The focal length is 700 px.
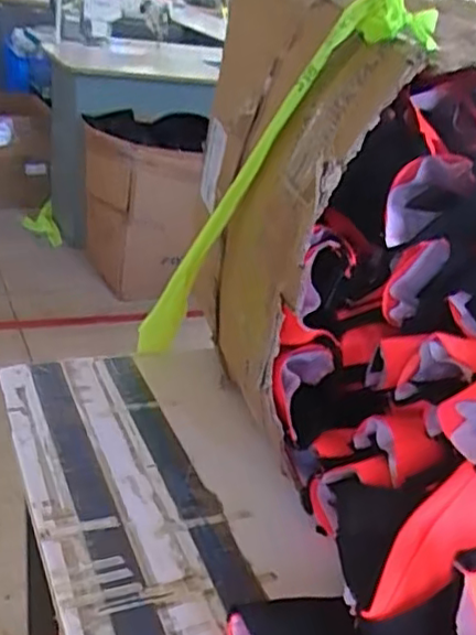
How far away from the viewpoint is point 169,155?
2434 mm

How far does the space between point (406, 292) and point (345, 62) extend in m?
0.212

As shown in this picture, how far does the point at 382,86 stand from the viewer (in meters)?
0.528

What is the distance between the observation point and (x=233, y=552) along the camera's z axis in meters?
0.635

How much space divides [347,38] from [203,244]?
258 mm

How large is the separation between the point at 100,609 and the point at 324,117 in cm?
44.8

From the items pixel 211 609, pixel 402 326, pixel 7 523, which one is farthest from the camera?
pixel 7 523

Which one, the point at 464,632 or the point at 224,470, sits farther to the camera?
the point at 224,470

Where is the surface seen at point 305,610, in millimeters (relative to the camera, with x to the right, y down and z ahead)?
(53, 229, 525)

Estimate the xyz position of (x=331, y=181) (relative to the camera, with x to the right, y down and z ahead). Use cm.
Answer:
(7.2, -10.4, 54.8)

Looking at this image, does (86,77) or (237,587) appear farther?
(86,77)

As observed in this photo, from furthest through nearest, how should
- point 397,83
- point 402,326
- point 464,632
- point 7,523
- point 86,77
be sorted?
point 86,77 > point 7,523 > point 402,326 > point 397,83 > point 464,632

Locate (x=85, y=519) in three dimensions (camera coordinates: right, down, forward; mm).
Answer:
(-145, 192, 647)

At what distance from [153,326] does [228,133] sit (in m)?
0.246

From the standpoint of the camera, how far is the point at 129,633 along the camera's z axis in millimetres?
535

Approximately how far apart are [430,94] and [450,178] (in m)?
0.188

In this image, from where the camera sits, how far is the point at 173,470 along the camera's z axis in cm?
72.5

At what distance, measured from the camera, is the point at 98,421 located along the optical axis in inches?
31.34

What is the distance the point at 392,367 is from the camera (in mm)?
662

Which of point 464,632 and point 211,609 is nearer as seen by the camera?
point 464,632

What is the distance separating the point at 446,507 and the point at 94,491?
354 mm

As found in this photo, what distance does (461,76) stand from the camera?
717 mm

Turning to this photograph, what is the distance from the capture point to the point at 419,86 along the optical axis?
729 millimetres
